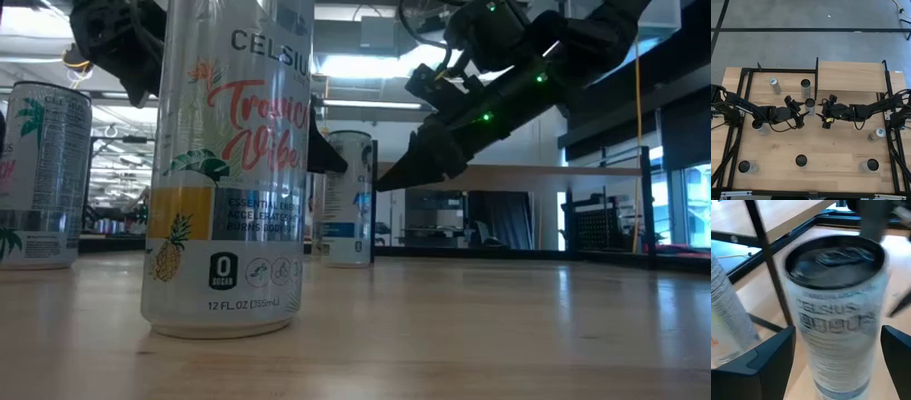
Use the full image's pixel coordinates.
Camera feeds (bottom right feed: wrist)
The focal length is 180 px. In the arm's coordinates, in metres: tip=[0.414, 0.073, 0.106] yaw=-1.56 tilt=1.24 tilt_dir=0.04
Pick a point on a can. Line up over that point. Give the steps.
Can: pixel (835, 305)
Where the gripper would land: (836, 333)
Error right in the image ≈ 0.001 m
Error up in the image ≈ -0.011 m (measured parallel to the ground, though from here the point appears above the landing spot)
Image right, in the arm's axes = (cos(yaw), sin(yaw)) = (cos(-1.56), sin(-1.56)) = (0.011, -1.000)
Image up, in the arm's axes = (-sin(yaw), cos(yaw)) = (1.000, 0.011)
Move = error right · image right + error up · image up = 0.001 · (0.011, -1.000) + (-0.011) · (1.000, 0.011) = (-0.011, -0.001) m
Target = tip + move = (0.414, 0.073) + (-0.011, -0.001) = (0.403, 0.072) m
Length of the move = √((-0.011)² + (-0.001)²) = 0.011 m
Already lined up (within 0.02 m)? 0.011 < 0.02, so yes
